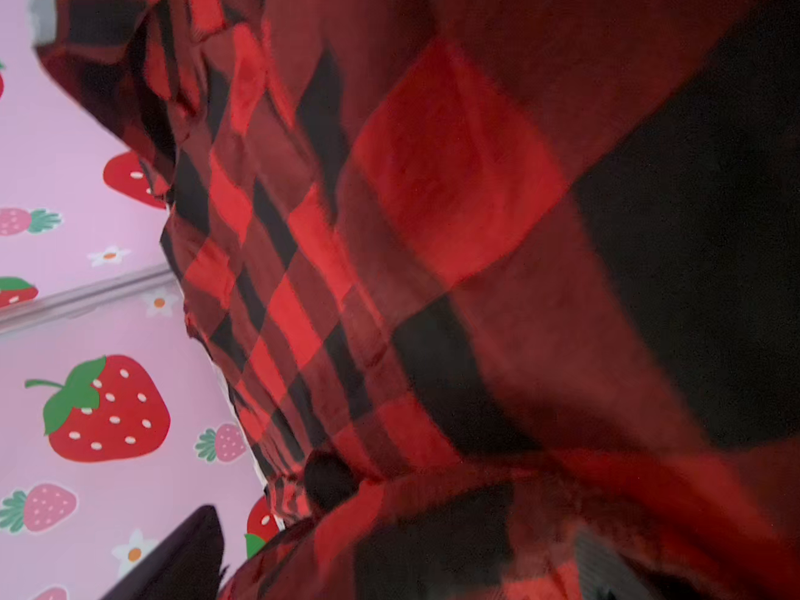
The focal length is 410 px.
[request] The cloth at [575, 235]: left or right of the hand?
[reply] Right, I think.
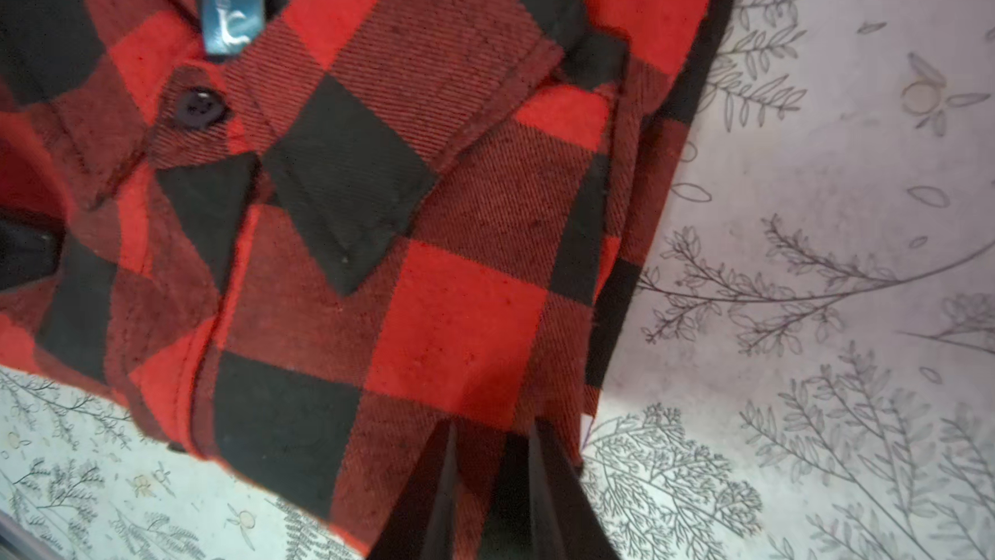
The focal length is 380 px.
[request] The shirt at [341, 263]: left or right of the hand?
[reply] Left, I think.
